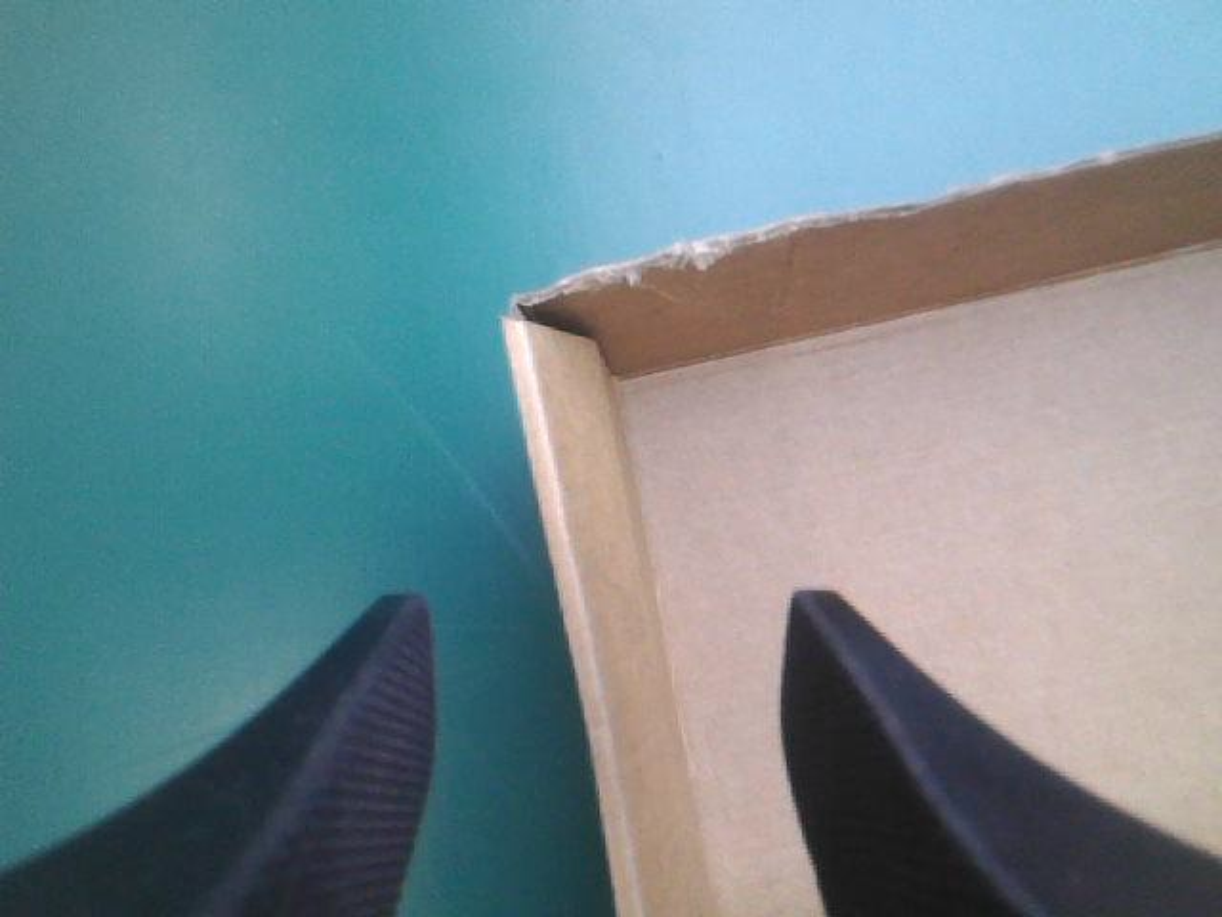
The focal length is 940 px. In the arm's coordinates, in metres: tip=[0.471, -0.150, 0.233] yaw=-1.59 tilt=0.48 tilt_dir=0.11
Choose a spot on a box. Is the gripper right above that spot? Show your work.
Box: at (940, 411)
Going straight down, the gripper lands at: (647, 578)
Error right in the image ≈ 0.083 m
Error up in the image ≈ 0.045 m
Image right, in the arm's axes = (cos(yaw), sin(yaw)) = (cos(-1.59), sin(-1.59)) = (-0.019, -1.000)
Image up, in the arm's axes = (-sin(yaw), cos(yaw)) = (1.000, -0.019)
Move = error right × image right + error up × image up = 0.083 × (-0.019, -1.000) + 0.045 × (1.000, -0.019) = (0.043, -0.084) m
Goal = tip + move = (0.471, -0.150) + (0.043, -0.084) = (0.514, -0.234) m
Distance to move = √(0.043² + (-0.084)²) = 0.094 m
Lined up (within 0.02 m)? 0.094 ≥ 0.02, so no
